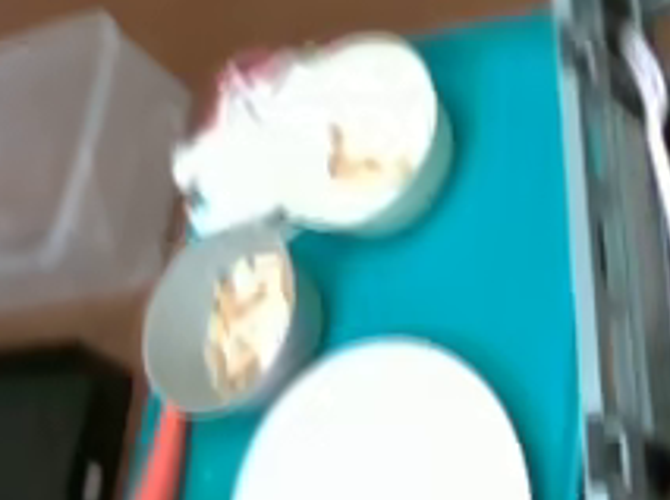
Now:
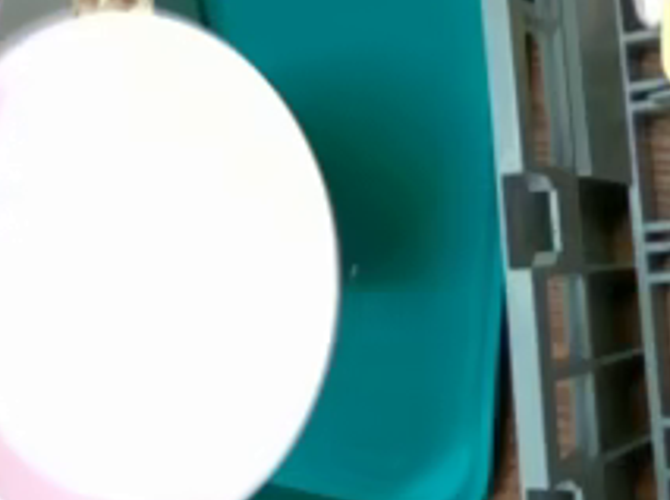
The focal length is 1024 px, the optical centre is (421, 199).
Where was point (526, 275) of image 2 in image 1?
[603, 496]
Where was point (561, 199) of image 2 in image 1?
[630, 448]
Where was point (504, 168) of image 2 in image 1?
[588, 412]
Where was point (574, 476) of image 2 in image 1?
out of view
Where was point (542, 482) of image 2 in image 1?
out of view
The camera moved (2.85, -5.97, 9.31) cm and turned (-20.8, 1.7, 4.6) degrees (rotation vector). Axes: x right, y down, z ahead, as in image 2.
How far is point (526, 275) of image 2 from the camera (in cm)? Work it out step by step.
In image 1: (603, 496)
Lens distortion: small
Corrected for the turn = (603, 496) rotated by (20.8, -1.7, -4.6) degrees = (573, 102)
Parallax in y = 102 - 275 = -173 px
Pixels from centre = 102 - 199 = -97 px
Depth = (focal length * move down - pixels from centre * move ahead) / parallax = (1024 * (-5.97) - (-97) * 9.31) / (-173) = (-6113.28 - (-903.07)) / (-173) = -5210.21 / (-173) = 30.1 cm
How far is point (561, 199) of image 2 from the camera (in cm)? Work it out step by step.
In image 1: (630, 448)
Lens distortion: small
Corrected for the turn = (630, 448) rotated by (20.8, -1.7, -4.6) degrees = (599, 55)
Parallax in y = 55 - 199 = -144 px
Pixels from centre = 55 - 199 = -144 px
Depth = (focal length * move down - pixels from centre * move ahead) / parallax = (1024 * (-5.97) - (-144) * 9.31) / (-144) = (-6113.28 - (-1340.64)) / (-144) = -4772.64 / (-144) = 33.1 cm
